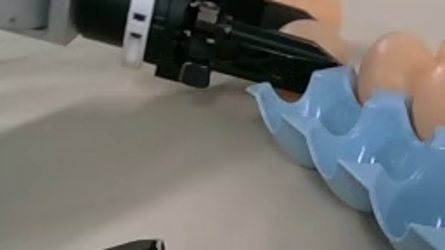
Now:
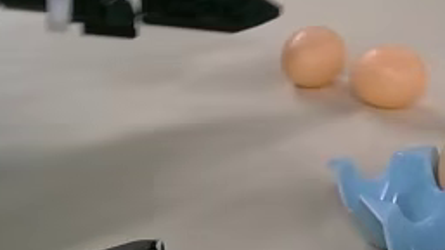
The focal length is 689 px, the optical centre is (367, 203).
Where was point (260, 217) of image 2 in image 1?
[186, 148]
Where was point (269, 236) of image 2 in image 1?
[196, 164]
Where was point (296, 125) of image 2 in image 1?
hidden
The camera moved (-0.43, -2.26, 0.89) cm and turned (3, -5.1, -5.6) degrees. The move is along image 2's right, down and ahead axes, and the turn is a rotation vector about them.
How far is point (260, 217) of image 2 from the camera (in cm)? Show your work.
Same point in image 1: (186, 148)
Lens distortion: small
Corrected for the turn = (186, 148) rotated by (-3, 5.1, 5.6) degrees = (255, 171)
Shift in y = 171 - 217 = -46 px
Pixels from centre = 171 - 203 = -32 px
Depth = (focal length * move down - pixels from centre * move ahead) / shift = (689 * (-2.26) - (-32) * 0.89) / (-46) = (-1557.14 - (-28.48)) / (-46) = -1528.66 / (-46) = 33.2 cm
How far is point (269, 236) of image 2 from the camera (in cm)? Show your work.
Same point in image 1: (196, 164)
Lens distortion: small
Corrected for the turn = (196, 164) rotated by (-3, 5.1, 5.6) degrees = (263, 187)
Shift in y = 187 - 236 = -49 px
Pixels from centre = 187 - 203 = -16 px
Depth = (focal length * move down - pixels from centre * move ahead) / shift = (689 * (-2.26) - (-16) * 0.89) / (-49) = (-1557.14 - (-14.24)) / (-49) = -1542.9 / (-49) = 31.5 cm
